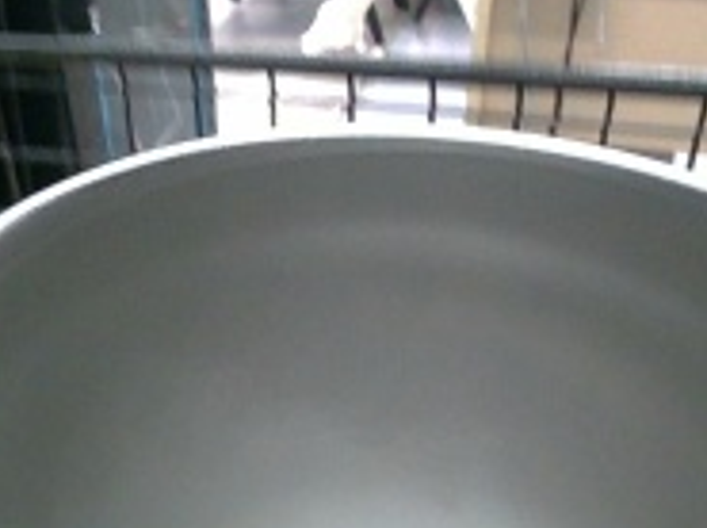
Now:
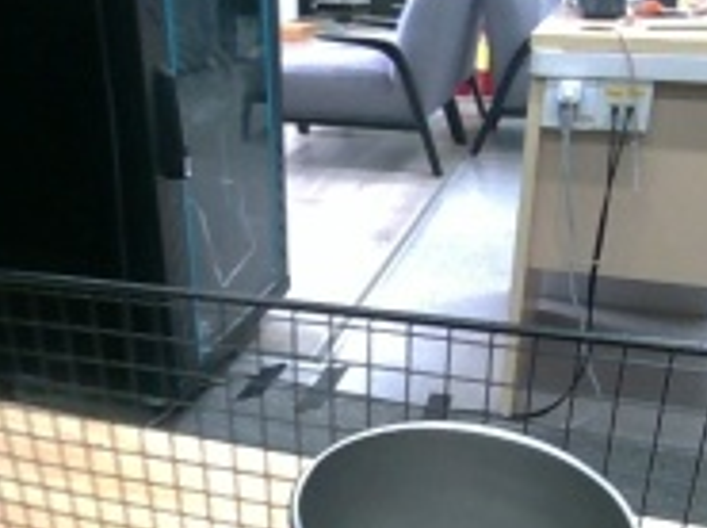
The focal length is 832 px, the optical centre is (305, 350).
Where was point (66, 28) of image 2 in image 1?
out of view
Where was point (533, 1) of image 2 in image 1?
out of view
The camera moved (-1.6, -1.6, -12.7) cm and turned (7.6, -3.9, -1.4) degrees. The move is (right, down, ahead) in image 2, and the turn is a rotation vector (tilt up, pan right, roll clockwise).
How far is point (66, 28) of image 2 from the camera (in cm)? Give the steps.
Match in image 1: out of view, so can't triangulate
Depth ≈ 128.1 cm
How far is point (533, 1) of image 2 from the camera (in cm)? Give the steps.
Match in image 1: out of view, so can't triangulate
Depth ≈ 339.7 cm
